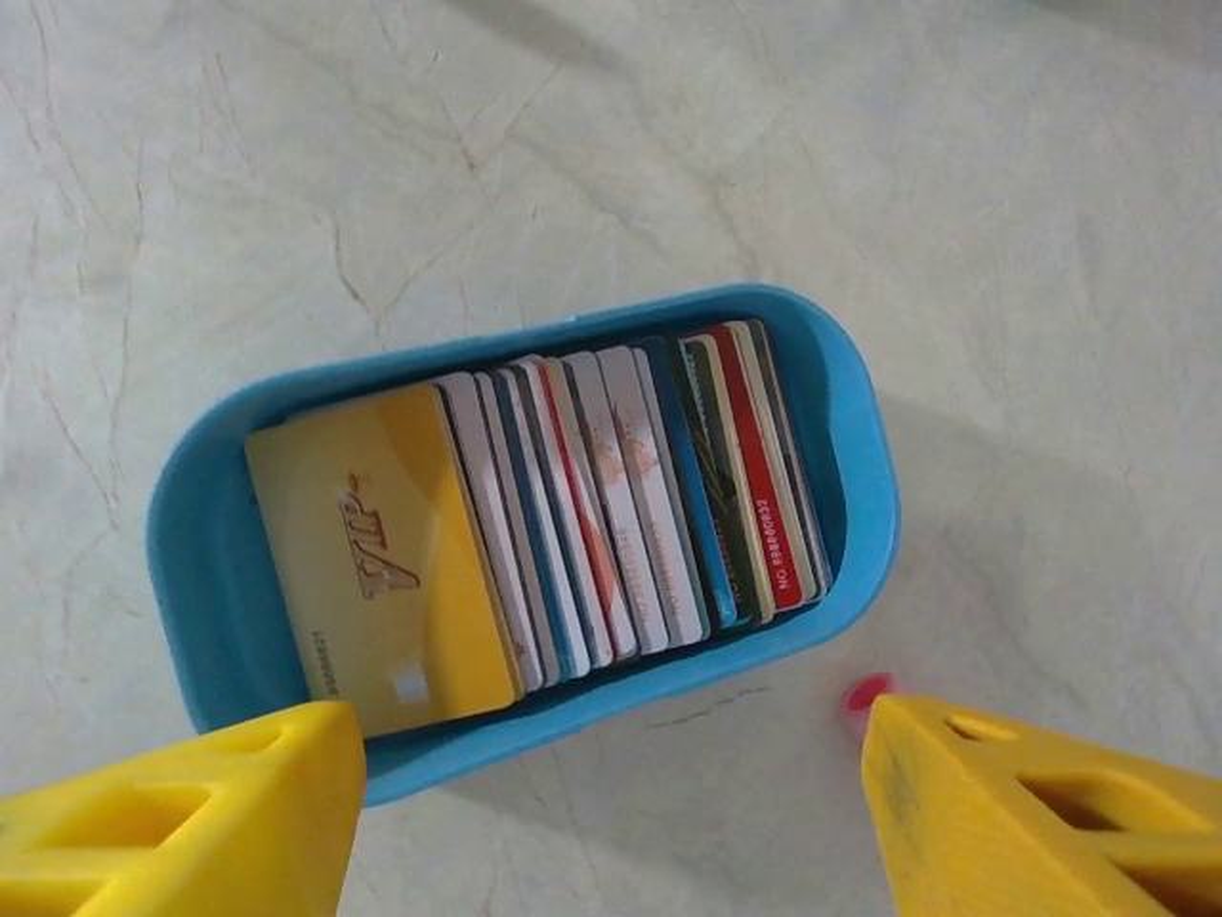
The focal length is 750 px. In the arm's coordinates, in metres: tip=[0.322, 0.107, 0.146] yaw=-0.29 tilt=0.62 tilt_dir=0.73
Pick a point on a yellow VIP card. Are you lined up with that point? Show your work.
Yellow VIP card: pixel (384, 554)
Spot straight below the gripper: (466, 623)
Offset right in the image ≈ -0.020 m
Offset up in the image ≈ 0.018 m
Image right, in the arm's axes = (cos(yaw), sin(yaw)) = (cos(-0.29), sin(-0.29)) = (0.958, -0.286)
Image up, in the arm's axes = (-sin(yaw), cos(yaw)) = (0.286, 0.958)
Move = offset right × image right + offset up × image up = -0.020 × (0.958, -0.286) + 0.018 × (0.286, 0.958) = (-0.014, 0.023) m
Goal = tip + move = (0.322, 0.107) + (-0.014, 0.023) = (0.308, 0.130) m
Length of the move = √((-0.014)² + 0.023²) = 0.027 m
Lined up (within 0.02 m)? 0.027 ≥ 0.02, so no
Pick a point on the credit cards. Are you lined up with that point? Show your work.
Credit cards: pixel (594, 505)
Spot straight below the gripper: (466, 623)
Offset right in the image ≈ 0.035 m
Offset up in the image ≈ 0.030 m
Image right, in the arm's axes = (cos(yaw), sin(yaw)) = (cos(-0.29), sin(-0.29)) = (0.958, -0.286)
Image up, in the arm's axes = (-sin(yaw), cos(yaw)) = (0.286, 0.958)
Move = offset right × image right + offset up × image up = 0.035 × (0.958, -0.286) + 0.030 × (0.286, 0.958) = (0.042, 0.019) m
Goal = tip + move = (0.322, 0.107) + (0.042, 0.019) = (0.364, 0.126) m
Length of the move = √(0.042² + 0.019²) = 0.046 m
Lined up (within 0.02 m)? 0.046 ≥ 0.02, so no
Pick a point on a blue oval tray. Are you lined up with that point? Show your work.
Blue oval tray: pixel (860, 480)
Spot straight below the gripper: (466, 623)
Offset right in the image ≈ 0.115 m
Offset up in the image ≈ 0.037 m
Image right, in the arm's axes = (cos(yaw), sin(yaw)) = (cos(-0.29), sin(-0.29)) = (0.958, -0.286)
Image up, in the arm's axes = (-sin(yaw), cos(yaw)) = (0.286, 0.958)
Move = offset right × image right + offset up × image up = 0.115 × (0.958, -0.286) + 0.037 × (0.286, 0.958) = (0.121, 0.003) m
Goal = tip + move = (0.322, 0.107) + (0.121, 0.003) = (0.443, 0.110) m
Length of the move = √(0.121² + 0.003²) = 0.121 m
Lined up (within 0.02 m)? 0.121 ≥ 0.02, so no
